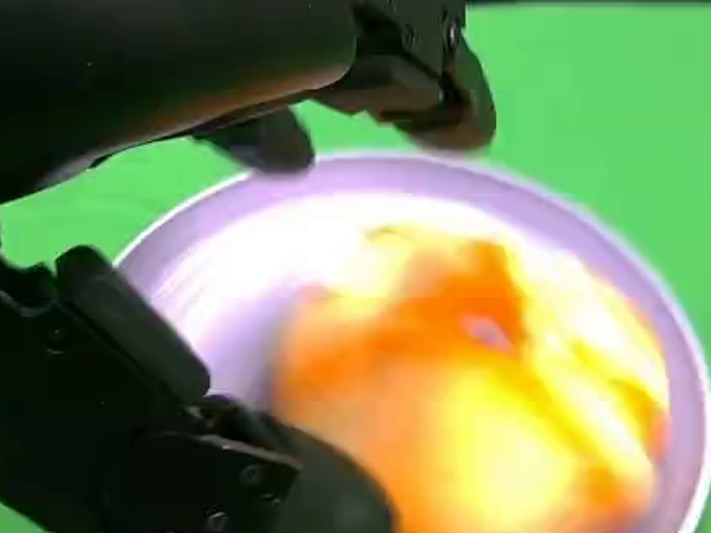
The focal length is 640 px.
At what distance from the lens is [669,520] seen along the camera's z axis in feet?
0.545

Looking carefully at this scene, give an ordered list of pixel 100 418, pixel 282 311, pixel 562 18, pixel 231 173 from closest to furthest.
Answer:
pixel 100 418 < pixel 282 311 < pixel 231 173 < pixel 562 18

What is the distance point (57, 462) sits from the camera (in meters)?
0.083

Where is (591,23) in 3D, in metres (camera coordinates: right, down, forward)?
(0.159, -0.164, 0.421)

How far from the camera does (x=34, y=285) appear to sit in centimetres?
8.0

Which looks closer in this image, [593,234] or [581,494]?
[581,494]

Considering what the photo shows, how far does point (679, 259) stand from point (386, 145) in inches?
5.73

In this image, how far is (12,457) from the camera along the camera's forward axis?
0.263 ft

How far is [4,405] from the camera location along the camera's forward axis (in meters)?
0.078

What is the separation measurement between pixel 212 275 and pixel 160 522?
15.8cm

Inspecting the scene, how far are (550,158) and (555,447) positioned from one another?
7.45 inches

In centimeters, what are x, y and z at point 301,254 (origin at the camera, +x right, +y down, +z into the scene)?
(-2.1, -0.5, 25.6)

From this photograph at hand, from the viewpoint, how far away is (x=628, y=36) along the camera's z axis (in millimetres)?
406

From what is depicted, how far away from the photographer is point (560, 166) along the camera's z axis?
1.013 ft

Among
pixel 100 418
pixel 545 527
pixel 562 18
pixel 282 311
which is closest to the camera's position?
pixel 100 418

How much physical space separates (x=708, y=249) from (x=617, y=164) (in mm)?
62

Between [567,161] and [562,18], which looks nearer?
[567,161]

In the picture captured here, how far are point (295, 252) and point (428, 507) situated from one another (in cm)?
12.5

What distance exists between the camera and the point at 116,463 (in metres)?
0.086

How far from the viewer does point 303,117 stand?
0.342 meters

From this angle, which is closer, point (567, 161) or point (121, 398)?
point (121, 398)

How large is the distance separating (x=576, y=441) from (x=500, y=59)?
28.6 centimetres

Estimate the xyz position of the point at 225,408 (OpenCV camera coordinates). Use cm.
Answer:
(-2.0, 2.2, 9.8)
